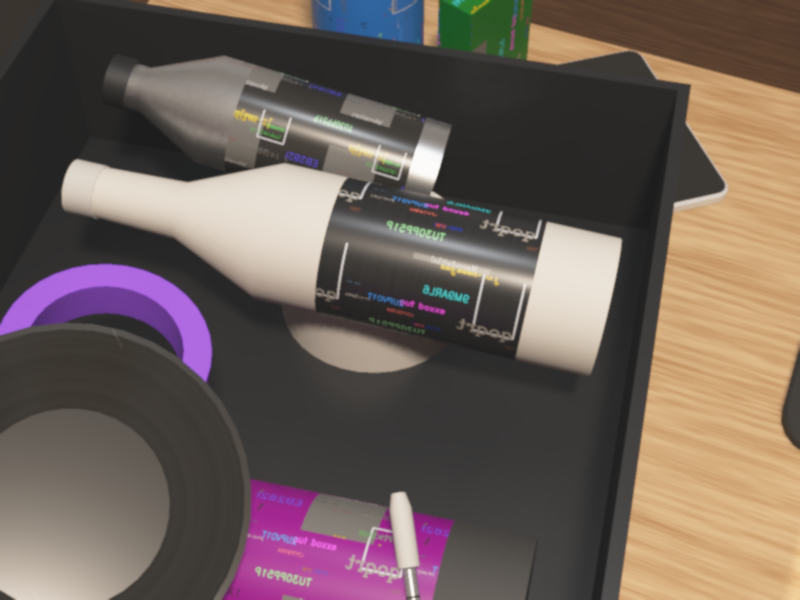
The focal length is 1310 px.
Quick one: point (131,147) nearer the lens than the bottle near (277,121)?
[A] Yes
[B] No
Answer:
B
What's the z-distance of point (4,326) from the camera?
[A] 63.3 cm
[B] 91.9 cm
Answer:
A
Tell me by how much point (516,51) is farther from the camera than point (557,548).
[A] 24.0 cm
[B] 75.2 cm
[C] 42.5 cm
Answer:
A
